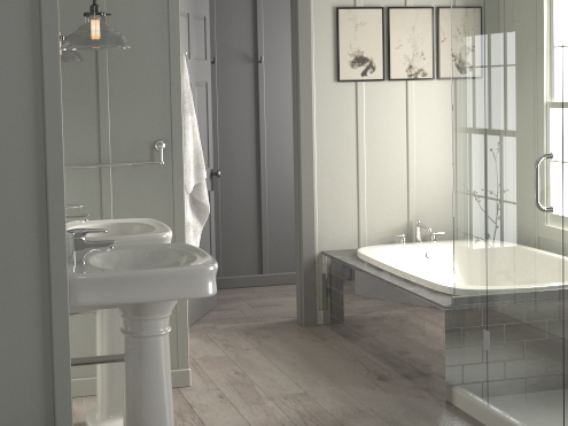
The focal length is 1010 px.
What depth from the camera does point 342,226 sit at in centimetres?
642

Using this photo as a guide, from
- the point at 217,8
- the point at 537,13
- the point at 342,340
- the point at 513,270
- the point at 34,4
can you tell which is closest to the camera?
the point at 34,4

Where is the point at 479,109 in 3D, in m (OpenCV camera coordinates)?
(0.85, -0.45, 4.47)

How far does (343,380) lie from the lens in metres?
5.24

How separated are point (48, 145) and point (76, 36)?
356mm

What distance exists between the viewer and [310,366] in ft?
18.0

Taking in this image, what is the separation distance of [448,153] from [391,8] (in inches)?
39.3

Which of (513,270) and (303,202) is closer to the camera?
(513,270)

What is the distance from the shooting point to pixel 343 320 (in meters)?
6.10

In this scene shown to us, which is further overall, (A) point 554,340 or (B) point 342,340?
(B) point 342,340

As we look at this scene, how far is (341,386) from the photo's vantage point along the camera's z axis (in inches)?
203

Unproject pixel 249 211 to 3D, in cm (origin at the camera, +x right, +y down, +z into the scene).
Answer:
(-26, -1, 759)

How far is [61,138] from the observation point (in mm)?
3090

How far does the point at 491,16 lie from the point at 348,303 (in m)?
2.23

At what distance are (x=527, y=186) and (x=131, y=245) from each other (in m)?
1.62

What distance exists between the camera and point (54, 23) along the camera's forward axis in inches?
120

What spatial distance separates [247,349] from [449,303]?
4.75 feet

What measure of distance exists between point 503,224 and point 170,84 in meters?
1.74

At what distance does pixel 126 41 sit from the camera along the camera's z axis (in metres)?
3.18

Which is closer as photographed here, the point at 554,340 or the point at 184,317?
the point at 554,340

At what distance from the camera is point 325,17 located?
20.4 ft

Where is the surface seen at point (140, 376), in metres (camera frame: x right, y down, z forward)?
(-0.51, 0.58, 3.62)

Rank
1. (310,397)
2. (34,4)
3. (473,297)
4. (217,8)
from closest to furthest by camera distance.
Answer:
(34,4) < (473,297) < (310,397) < (217,8)
